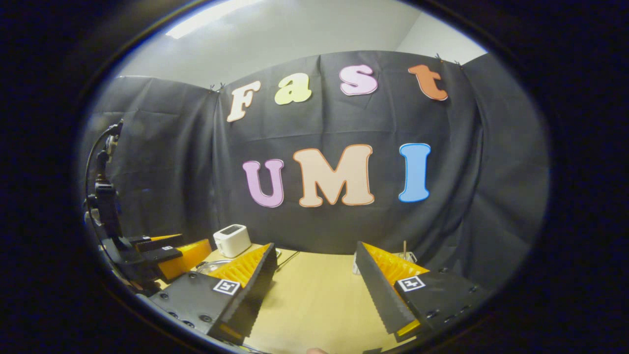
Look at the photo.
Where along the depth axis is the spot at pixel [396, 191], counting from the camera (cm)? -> Maybe 64.9 cm.
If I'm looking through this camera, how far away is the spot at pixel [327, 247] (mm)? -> Maybe 804 mm.
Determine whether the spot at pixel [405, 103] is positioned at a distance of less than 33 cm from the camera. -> No.
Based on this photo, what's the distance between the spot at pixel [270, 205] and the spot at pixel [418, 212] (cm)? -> That's roughly 79.5 cm.
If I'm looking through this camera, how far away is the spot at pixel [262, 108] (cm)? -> It's 80.6 cm away.
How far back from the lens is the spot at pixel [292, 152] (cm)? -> Estimated at 77.2 cm.
